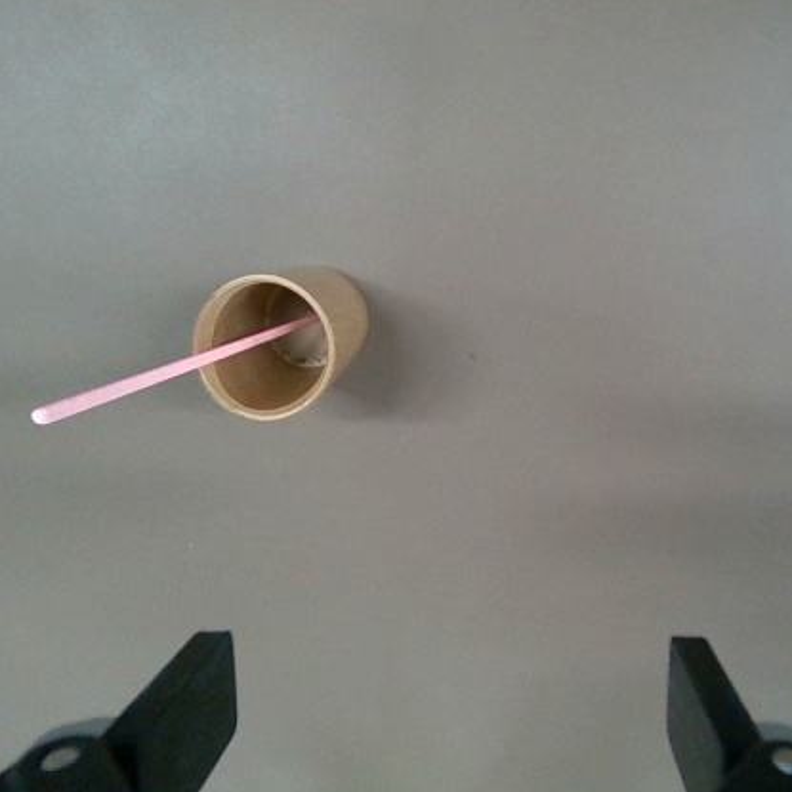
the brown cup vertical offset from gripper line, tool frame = up: 26 millimetres
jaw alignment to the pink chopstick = left: 179 millimetres / up: 32 millimetres
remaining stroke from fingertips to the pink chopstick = 165 millimetres
